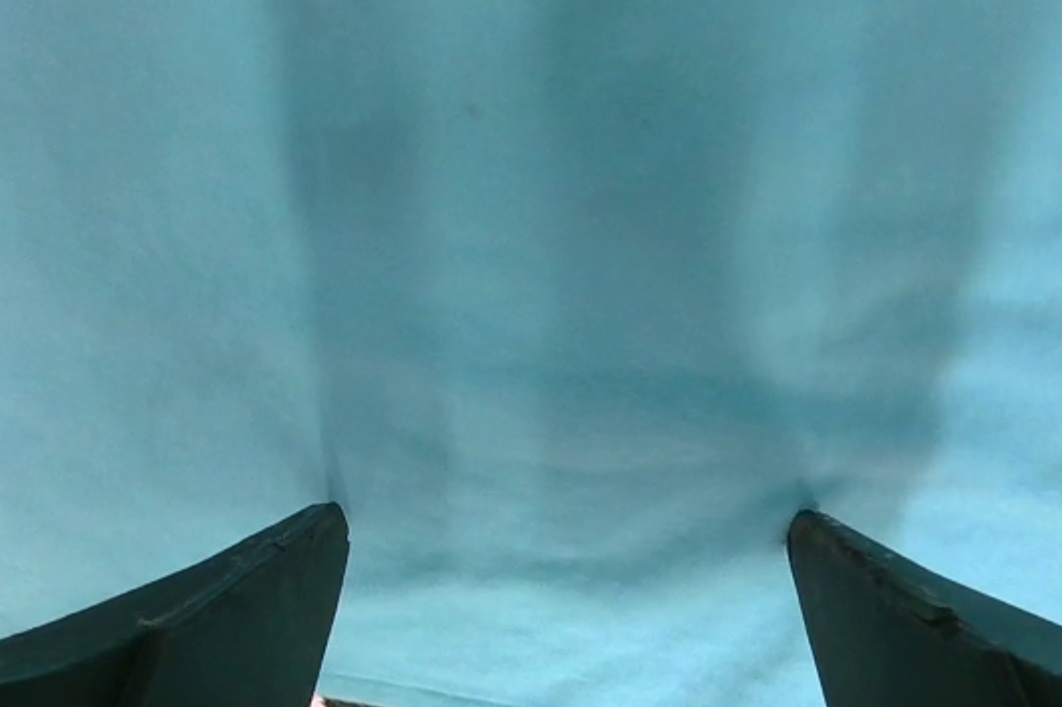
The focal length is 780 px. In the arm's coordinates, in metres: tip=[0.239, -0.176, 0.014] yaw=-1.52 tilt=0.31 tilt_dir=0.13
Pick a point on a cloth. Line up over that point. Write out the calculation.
Cloth: pixel (581, 260)
Where the gripper would land: (569, 514)
Error right in the picture: about 0.002 m
Error up in the picture: about 0.052 m
Picture right, in the arm's axes = (cos(yaw), sin(yaw)) = (cos(-1.52), sin(-1.52)) = (0.051, -0.999)
Picture up, in the arm's axes = (-sin(yaw), cos(yaw)) = (0.999, 0.051)
Move = error right * picture right + error up * picture up = 0.002 * (0.051, -0.999) + 0.052 * (0.999, 0.051) = (0.052, 0.001) m
New position = tip + move = (0.239, -0.176) + (0.052, 0.001) = (0.291, -0.175) m
Length of the move = sqrt(0.052^2 + 0.001^2) = 0.052 m
Already lined up (within 0.02 m)? 0.052 >= 0.02, so no
